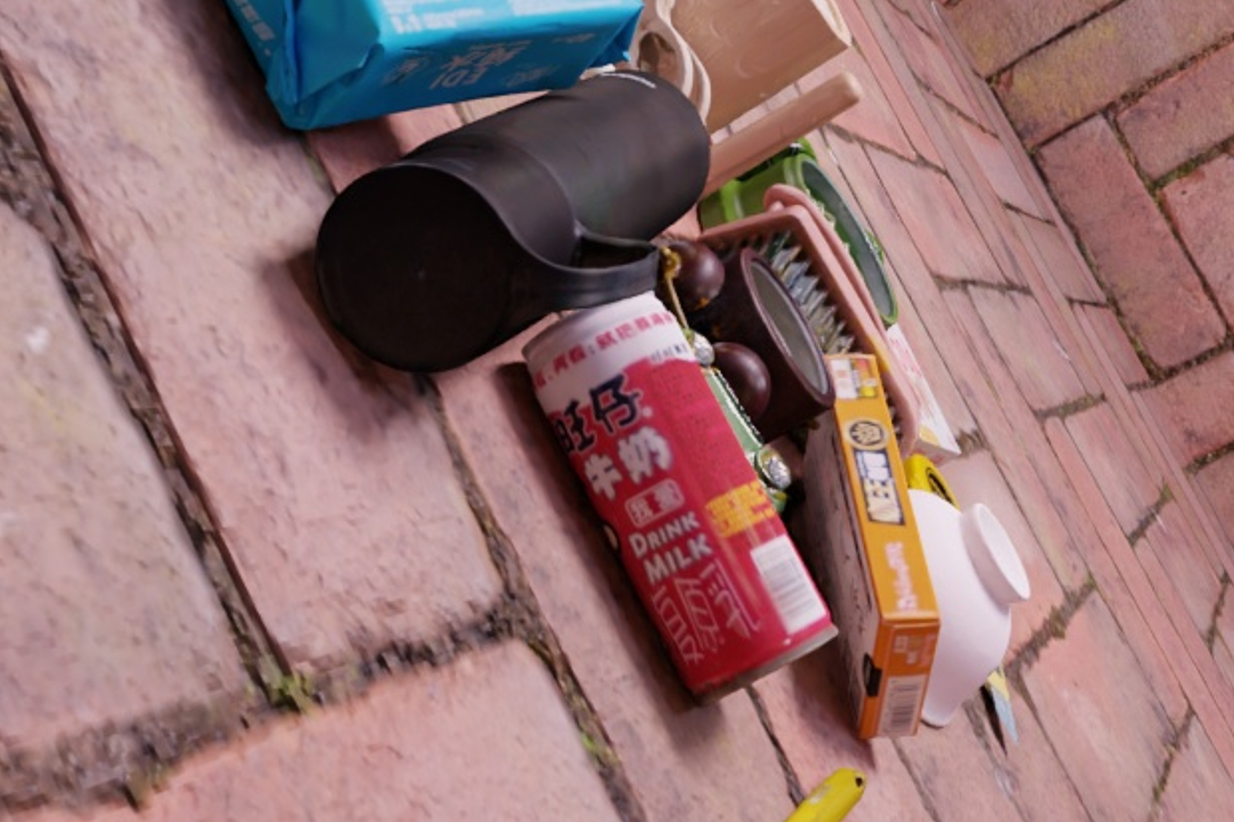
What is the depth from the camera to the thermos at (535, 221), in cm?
61.3
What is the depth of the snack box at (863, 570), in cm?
76.3
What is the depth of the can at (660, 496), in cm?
60.6
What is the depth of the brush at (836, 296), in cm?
85.2
